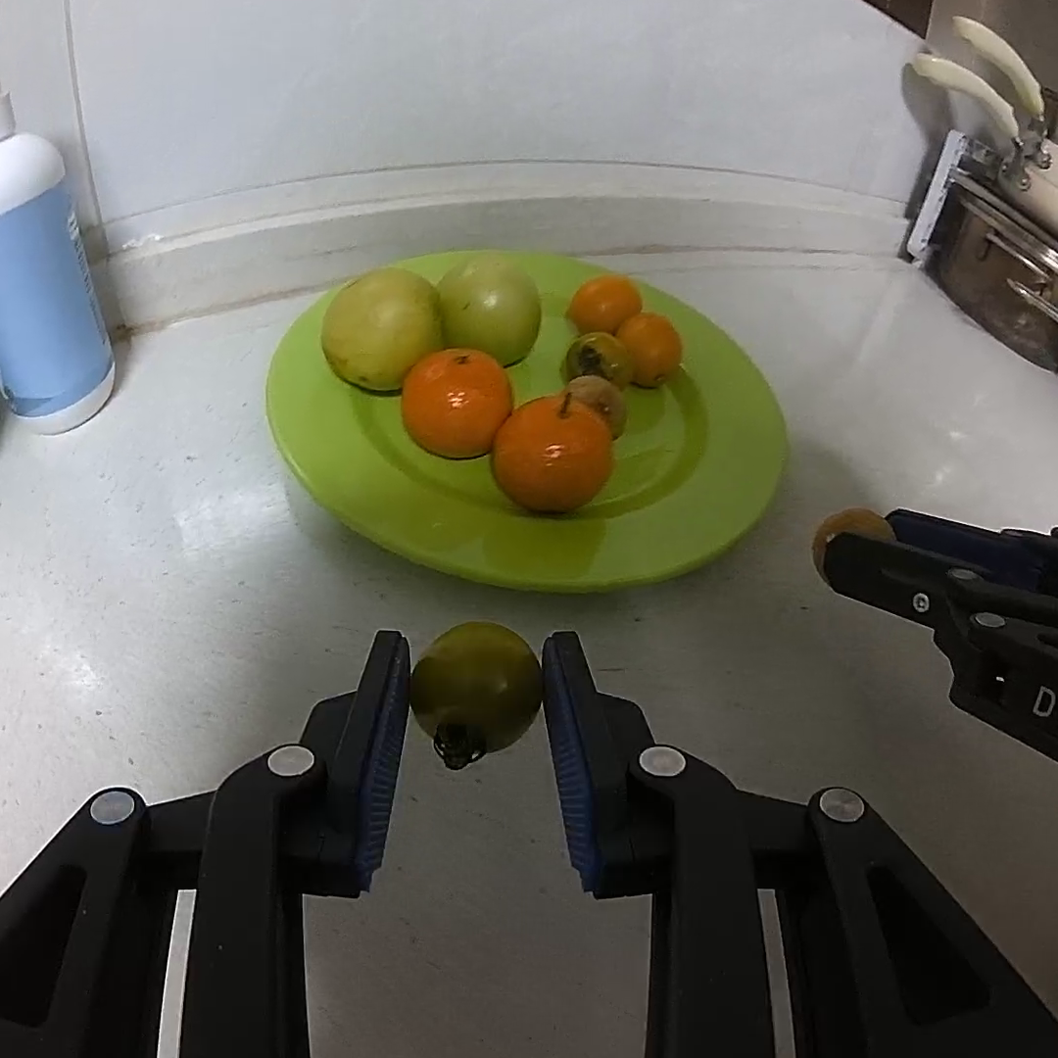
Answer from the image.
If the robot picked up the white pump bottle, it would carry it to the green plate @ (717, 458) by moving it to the right in the frame.
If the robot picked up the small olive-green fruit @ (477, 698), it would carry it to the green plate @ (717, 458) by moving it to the right in the frame.
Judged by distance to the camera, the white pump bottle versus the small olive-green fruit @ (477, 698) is farther.
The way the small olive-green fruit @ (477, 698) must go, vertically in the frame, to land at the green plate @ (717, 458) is up.
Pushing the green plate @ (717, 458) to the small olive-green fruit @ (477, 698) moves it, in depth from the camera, closer
